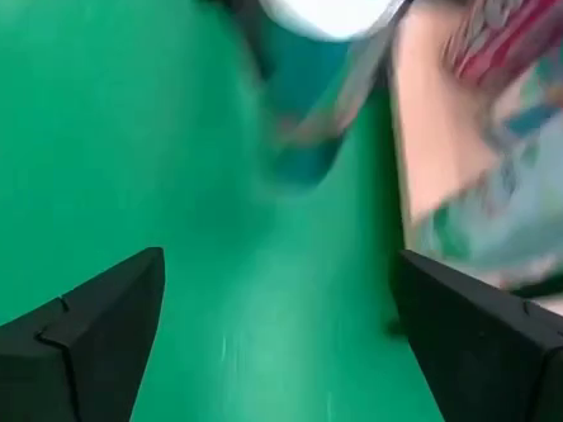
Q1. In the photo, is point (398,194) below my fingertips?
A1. No.

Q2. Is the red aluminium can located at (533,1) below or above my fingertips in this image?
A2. The red aluminium can located at (533,1) appears above the fingertips in the image.

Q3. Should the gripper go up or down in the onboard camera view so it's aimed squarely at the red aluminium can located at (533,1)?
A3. Shift up.

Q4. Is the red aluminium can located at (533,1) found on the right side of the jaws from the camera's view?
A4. Yes

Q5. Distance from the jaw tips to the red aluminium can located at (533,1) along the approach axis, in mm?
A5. 227 mm ahead.

